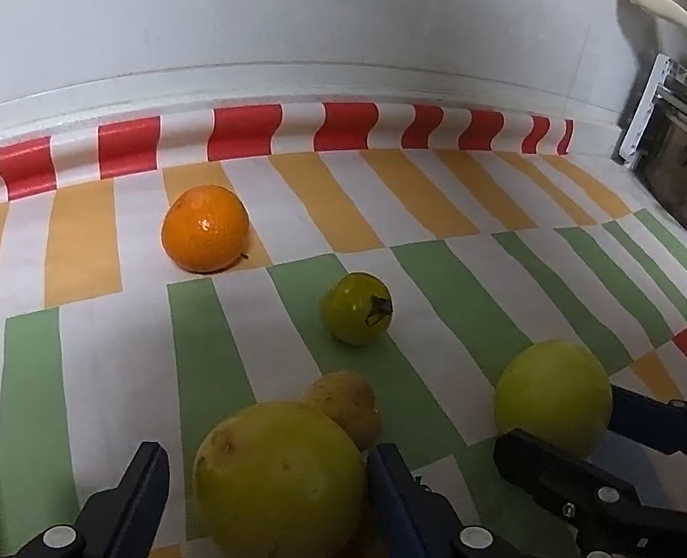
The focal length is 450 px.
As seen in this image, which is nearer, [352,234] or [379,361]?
[379,361]

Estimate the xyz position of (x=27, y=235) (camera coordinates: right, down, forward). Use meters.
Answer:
(-0.170, -0.030, 0.200)

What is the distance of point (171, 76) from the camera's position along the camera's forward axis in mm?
249

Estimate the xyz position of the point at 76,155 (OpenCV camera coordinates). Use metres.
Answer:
(-0.154, -0.079, 0.226)

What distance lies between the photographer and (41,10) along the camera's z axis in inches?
7.04

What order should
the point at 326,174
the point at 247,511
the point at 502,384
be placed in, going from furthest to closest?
the point at 326,174
the point at 502,384
the point at 247,511

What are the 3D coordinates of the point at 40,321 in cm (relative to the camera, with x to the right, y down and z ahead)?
(-13.0, 1.5, 16.1)

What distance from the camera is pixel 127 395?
146 millimetres

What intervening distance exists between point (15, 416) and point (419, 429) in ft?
0.507

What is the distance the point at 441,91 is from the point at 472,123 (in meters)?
0.036

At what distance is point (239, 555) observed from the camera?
0.305ft

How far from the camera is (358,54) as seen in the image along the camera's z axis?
300mm

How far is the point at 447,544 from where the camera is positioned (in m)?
0.073

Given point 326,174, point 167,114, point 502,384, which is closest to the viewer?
point 502,384

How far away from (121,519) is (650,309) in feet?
1.074

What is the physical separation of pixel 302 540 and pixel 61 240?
0.196 metres

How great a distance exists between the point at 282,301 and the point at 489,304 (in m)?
0.107

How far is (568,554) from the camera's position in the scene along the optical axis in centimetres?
13.1

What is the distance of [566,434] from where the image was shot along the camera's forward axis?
0.452ft

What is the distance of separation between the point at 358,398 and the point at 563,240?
0.230 meters

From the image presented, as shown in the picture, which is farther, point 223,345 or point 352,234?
point 352,234

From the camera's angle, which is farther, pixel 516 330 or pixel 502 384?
pixel 516 330

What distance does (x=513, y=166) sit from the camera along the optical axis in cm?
37.2
